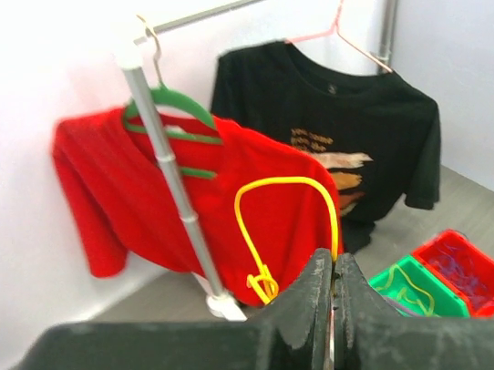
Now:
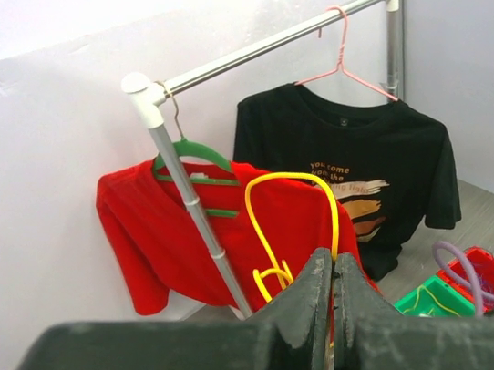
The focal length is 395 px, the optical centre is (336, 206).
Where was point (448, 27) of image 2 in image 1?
[443, 3]
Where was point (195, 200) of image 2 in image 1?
[169, 157]
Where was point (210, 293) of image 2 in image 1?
[175, 259]
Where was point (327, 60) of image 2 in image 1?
[321, 20]
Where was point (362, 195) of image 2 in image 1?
[343, 168]
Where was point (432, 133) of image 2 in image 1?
[423, 110]
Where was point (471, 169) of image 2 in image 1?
[449, 151]
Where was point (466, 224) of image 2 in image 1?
[441, 206]
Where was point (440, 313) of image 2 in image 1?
[412, 293]
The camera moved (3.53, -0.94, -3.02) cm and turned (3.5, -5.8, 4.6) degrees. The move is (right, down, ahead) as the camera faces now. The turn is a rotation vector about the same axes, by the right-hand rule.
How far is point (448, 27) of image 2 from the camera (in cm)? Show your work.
In image 1: (443, 3)
Lens distortion: small
Corrected for the turn = (443, 3) rotated by (-3.5, 5.8, -4.6) degrees = (467, 18)
Disparity in x = 467 - 448 = 19 px
Pixels from centre = 467 - 336 = 131 px
Depth = (focal length × move right - pixels from centre × move ahead) / disparity = (395 × 3.53 - 131 × (-3.02)) / 19 = (1394.35 - (-395.62)) / 19 = 1789.97 / 19 = 94.2 cm
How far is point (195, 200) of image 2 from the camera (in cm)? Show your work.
In image 1: (169, 157)
Lens distortion: small
Corrected for the turn = (169, 157) rotated by (-3.5, 5.8, -4.6) degrees = (213, 194)
Disparity in x = 213 - 195 = 18 px
Pixels from centre = 213 - 336 = -123 px
Depth = (focal length × move right - pixels from centre × move ahead) / disparity = (395 × 3.53 - (-123) × (-3.02)) / 18 = (1394.35 - 371.46) / 18 = 1022.89 / 18 = 56.8 cm
